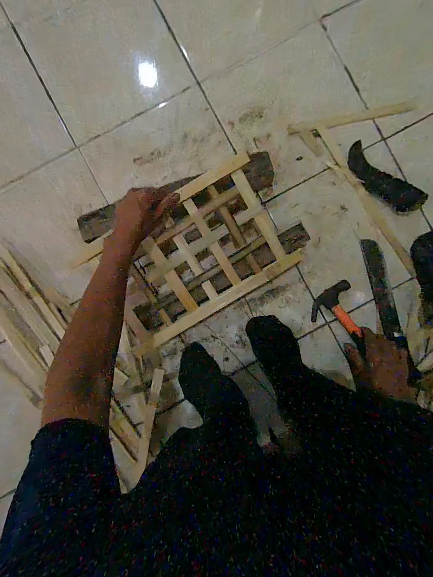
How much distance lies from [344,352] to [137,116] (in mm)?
678

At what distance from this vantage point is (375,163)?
0.57 metres

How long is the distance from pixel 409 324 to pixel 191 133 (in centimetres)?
62.7

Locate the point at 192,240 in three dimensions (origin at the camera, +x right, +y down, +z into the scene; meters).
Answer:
(-0.048, -0.094, 0.517)

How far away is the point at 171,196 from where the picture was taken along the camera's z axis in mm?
485

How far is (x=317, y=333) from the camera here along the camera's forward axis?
22.74 inches

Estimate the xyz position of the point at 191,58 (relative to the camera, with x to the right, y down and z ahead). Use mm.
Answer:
(-55, -510, 585)

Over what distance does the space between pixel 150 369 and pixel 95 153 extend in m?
0.48

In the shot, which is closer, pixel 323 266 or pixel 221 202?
pixel 221 202

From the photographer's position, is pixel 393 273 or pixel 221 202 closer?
pixel 221 202

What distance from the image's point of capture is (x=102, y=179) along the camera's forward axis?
1.890ft

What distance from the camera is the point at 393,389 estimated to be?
0.52m

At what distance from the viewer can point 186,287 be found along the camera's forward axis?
537mm

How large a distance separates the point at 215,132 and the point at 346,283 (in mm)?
434

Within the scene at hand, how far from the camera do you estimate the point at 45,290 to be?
1.859ft

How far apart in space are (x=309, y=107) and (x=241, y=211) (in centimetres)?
29.6

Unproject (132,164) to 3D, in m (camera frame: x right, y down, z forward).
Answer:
(-0.185, -0.272, 0.579)

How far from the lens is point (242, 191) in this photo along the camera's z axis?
1.648 ft

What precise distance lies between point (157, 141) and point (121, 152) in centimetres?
8.2

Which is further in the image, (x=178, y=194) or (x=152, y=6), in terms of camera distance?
(x=152, y=6)

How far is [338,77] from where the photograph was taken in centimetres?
57.2
